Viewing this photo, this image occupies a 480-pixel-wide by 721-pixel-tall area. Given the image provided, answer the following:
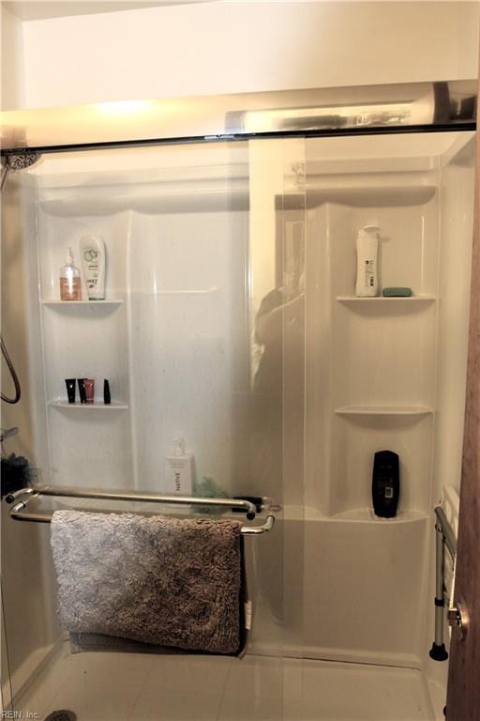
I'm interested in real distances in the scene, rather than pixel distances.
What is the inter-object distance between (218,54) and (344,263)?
0.81 meters

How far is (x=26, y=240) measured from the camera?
1.54m

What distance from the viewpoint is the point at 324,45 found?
1.53 meters

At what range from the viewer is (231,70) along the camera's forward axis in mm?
1571

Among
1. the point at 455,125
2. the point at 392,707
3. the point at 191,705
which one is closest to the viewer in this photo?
the point at 455,125

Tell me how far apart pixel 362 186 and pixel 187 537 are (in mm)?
1285

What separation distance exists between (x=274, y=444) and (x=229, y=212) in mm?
715

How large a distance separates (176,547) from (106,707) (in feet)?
1.88

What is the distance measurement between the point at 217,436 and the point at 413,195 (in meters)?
1.07

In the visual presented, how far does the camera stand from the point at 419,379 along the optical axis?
1753mm

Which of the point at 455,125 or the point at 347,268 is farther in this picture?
the point at 347,268

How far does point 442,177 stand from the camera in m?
1.63

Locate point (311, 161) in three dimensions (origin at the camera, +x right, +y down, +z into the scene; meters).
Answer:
(0.25, -0.69, 1.66)

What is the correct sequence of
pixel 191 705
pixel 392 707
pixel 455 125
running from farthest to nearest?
pixel 392 707
pixel 191 705
pixel 455 125

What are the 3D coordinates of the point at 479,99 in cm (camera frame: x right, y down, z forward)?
(36, -39, 72)

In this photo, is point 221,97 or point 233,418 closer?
point 221,97

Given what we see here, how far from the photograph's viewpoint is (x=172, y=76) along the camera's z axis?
1602 millimetres

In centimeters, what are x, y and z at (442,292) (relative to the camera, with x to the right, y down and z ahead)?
(71, -24, 166)

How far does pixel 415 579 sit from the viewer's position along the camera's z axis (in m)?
1.72

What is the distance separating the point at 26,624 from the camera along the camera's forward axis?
1.46 meters

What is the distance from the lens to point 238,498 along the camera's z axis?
141 cm

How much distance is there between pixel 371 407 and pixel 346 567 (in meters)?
0.59
